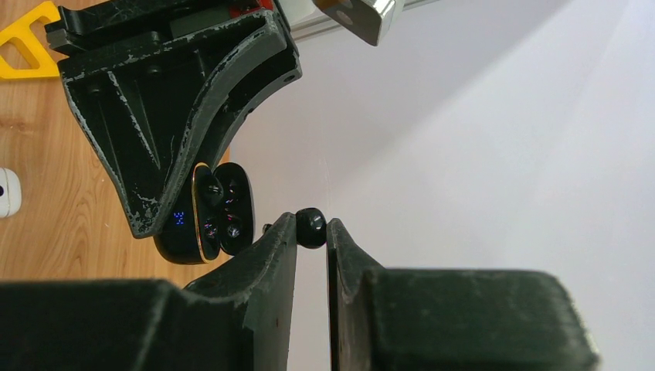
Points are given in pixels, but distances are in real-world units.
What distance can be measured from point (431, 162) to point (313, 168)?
0.242 metres

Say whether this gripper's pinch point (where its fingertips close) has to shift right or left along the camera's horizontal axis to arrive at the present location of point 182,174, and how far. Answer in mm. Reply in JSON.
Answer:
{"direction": "left", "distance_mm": 63}

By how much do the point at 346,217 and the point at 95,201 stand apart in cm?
42.2

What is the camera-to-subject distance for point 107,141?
159 mm

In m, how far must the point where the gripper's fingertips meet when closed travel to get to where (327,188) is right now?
0.548

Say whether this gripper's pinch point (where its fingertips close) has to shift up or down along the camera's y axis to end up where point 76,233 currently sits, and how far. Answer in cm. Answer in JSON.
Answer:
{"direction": "down", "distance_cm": 4.7}

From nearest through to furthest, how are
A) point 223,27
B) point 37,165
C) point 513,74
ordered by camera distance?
1. point 223,27
2. point 37,165
3. point 513,74

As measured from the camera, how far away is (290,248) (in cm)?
12.9

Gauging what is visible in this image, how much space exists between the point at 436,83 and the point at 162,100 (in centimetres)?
62.3

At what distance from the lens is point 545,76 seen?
608mm

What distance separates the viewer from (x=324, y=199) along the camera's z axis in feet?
2.273

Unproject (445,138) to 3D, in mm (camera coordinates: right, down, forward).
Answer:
(235, -87, 642)

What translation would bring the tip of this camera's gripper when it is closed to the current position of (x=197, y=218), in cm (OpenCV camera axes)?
(-5.8, -0.1, 1.7)

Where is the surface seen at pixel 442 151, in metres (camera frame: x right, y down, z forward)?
(0.227, -0.063, 0.638)

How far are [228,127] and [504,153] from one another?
0.564 meters

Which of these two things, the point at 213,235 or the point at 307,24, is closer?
the point at 213,235

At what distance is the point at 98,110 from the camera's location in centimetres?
15.7

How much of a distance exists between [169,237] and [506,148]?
0.605 metres

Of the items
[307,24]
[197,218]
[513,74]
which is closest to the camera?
[197,218]

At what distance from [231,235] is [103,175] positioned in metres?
0.395

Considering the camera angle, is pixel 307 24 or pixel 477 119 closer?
pixel 477 119

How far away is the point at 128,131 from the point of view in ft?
0.523

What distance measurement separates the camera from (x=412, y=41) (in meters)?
0.712

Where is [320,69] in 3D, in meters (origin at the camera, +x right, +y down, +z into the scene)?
(-0.008, -0.267, 0.773)

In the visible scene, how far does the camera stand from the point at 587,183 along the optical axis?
1.798 ft

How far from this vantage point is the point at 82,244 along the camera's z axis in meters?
0.430

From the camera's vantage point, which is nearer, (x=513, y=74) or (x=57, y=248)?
(x=57, y=248)
